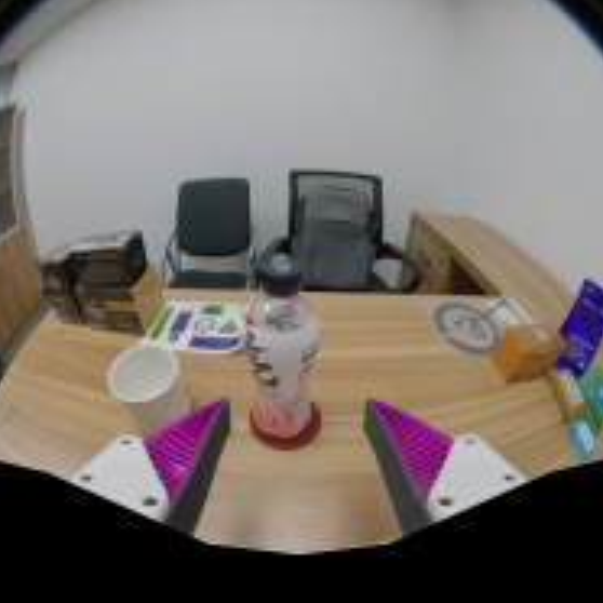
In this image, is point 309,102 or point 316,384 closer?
point 316,384

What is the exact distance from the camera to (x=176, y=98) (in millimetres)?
1165

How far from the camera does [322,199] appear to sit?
1080 millimetres

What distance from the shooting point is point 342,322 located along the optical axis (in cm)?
51.5

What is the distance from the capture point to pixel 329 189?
1.07 meters

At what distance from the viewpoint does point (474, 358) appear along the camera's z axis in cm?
43.2

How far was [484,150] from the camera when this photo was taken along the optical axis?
44.07 inches

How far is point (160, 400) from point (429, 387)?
36.3 cm

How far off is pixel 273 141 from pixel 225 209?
476mm

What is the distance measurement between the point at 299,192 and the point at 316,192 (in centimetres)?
13.7

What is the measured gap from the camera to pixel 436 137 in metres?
1.33

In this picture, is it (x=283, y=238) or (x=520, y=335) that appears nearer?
(x=520, y=335)

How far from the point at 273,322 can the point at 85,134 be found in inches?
79.21

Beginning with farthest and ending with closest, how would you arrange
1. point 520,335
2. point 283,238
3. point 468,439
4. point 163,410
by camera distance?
point 283,238 → point 520,335 → point 163,410 → point 468,439

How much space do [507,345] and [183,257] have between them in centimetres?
166.7

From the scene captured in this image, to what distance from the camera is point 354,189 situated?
42.69 inches

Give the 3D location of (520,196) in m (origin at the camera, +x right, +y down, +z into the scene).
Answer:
(1.007, -0.478, 0.931)

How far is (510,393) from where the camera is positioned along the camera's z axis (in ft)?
1.17

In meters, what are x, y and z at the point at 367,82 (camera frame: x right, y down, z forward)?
(0.368, -1.196, 1.171)

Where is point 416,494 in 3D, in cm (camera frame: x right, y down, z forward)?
(3.8, 6.3, 7.1)

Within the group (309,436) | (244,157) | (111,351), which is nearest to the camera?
(309,436)

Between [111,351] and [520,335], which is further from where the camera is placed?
[111,351]

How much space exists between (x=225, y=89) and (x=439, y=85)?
123.9cm
